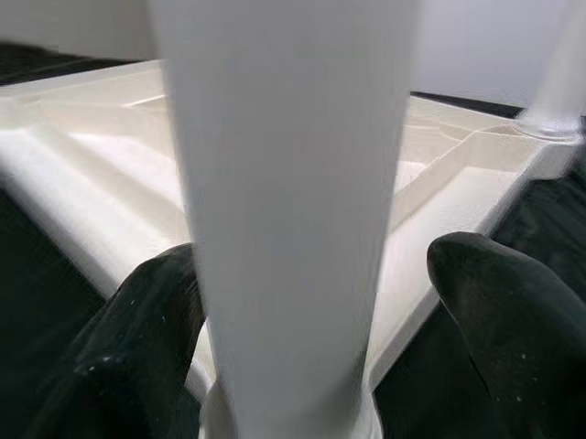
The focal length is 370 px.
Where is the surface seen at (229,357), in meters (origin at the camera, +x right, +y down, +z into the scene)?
(-0.014, 0.031, 0.082)

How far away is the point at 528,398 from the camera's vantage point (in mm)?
61

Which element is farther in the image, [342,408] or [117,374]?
[342,408]

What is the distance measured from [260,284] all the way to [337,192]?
0.02 meters

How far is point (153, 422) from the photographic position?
6.1 cm

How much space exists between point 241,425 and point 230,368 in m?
0.01

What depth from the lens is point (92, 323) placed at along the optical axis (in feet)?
0.23

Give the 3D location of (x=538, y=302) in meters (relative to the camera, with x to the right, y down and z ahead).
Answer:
(0.042, 0.015, 0.062)

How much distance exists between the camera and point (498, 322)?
0.223 feet

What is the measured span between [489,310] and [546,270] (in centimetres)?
1.3

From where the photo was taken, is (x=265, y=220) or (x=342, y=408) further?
(x=342, y=408)

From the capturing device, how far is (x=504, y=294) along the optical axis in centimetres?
6.8

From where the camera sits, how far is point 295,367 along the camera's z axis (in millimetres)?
75

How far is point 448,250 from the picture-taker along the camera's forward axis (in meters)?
0.09

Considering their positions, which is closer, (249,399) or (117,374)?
(117,374)

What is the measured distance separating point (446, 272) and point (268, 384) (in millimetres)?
47

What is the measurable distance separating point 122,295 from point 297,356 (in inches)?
1.39

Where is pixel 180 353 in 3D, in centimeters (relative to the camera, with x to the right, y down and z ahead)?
(-2.1, 2.6, 7.0)

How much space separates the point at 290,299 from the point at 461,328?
0.04 meters

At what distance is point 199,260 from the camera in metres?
0.07

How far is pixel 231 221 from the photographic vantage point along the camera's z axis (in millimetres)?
65
